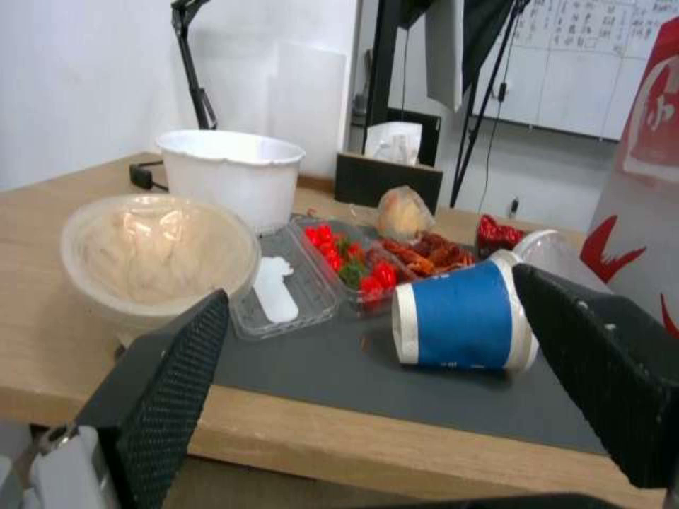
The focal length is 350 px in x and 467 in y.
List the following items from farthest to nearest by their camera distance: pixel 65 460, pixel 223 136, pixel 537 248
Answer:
pixel 223 136, pixel 537 248, pixel 65 460

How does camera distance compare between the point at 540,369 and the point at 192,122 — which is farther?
the point at 192,122

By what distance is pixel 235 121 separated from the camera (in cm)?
79.8

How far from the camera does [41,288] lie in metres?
0.324

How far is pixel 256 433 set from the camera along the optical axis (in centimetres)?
22.9

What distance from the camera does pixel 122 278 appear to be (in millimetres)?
296

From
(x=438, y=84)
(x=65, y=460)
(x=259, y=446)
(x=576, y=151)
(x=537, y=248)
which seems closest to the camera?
(x=65, y=460)

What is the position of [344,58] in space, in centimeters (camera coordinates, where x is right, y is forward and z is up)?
(0.9, 70.9, 31.6)

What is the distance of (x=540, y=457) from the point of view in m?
0.246

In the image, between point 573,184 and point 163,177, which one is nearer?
point 163,177

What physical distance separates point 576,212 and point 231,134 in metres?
3.227

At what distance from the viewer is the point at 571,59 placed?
91.21 inches

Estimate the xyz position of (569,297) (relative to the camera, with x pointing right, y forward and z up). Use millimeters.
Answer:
(60, 90, -7)

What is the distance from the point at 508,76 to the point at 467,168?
0.631 meters

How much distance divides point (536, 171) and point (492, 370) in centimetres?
301.8

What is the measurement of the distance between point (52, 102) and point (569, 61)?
2805 millimetres

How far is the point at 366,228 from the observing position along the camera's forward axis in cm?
60.3

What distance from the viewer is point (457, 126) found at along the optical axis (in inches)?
104.34

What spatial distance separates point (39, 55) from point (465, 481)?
41.76 inches

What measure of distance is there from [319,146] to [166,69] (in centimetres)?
37.5

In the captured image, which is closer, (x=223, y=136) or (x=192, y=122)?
(x=223, y=136)

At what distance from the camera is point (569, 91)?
2.371 metres

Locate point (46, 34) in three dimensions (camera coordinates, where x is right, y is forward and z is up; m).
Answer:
(-0.665, 0.767, 0.387)
